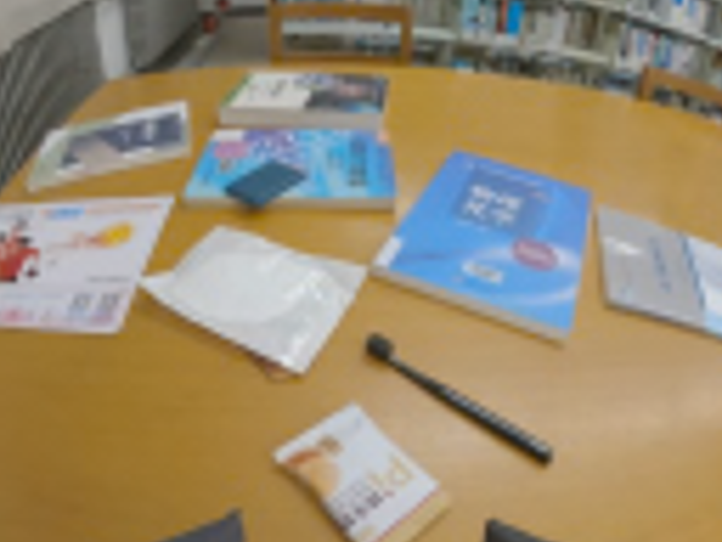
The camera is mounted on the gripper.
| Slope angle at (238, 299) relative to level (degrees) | 1 |
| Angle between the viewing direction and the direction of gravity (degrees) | 48 |
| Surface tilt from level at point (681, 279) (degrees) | 0 |
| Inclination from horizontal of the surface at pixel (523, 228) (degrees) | 2 |
